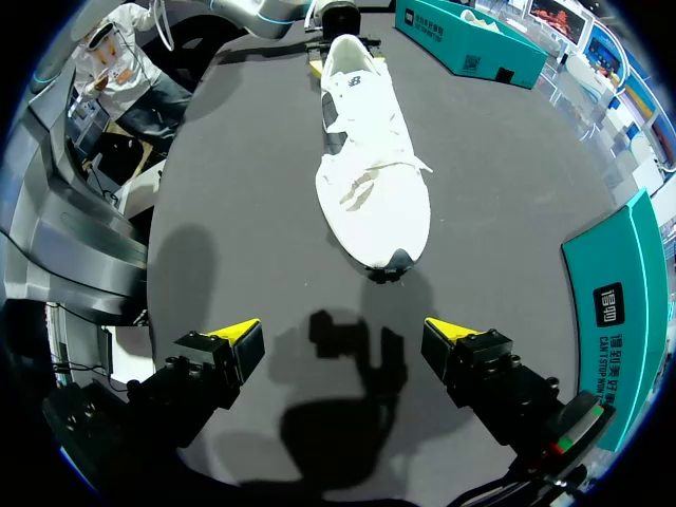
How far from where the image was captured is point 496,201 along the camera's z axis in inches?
9.49

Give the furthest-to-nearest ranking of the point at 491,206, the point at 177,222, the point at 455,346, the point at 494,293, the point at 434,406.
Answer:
1. the point at 177,222
2. the point at 491,206
3. the point at 494,293
4. the point at 434,406
5. the point at 455,346

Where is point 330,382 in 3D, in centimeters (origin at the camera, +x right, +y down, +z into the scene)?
(-1.3, 14.0, 19.3)

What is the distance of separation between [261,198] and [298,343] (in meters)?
0.178

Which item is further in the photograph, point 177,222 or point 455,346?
point 177,222

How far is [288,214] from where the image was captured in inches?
9.99

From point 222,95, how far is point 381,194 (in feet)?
1.501

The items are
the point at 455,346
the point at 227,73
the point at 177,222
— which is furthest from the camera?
the point at 227,73

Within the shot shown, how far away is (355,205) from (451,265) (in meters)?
0.124

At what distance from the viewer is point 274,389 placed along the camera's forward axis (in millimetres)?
192

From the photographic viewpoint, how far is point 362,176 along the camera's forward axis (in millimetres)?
186

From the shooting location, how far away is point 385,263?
181 mm

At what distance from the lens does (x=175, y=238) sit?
258 mm

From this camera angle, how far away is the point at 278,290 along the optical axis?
22.6 cm

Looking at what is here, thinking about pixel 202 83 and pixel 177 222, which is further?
pixel 202 83

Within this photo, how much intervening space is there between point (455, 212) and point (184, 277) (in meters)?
0.350

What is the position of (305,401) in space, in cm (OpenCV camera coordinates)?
(-3.8, 16.4, 18.6)

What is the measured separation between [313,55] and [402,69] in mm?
191

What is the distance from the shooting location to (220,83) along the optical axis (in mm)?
393

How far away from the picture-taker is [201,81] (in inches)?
16.67

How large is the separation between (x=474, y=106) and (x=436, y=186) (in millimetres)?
229

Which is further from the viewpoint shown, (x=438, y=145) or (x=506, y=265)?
(x=438, y=145)

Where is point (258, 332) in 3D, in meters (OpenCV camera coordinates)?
(-0.044, 0.046, 0.104)
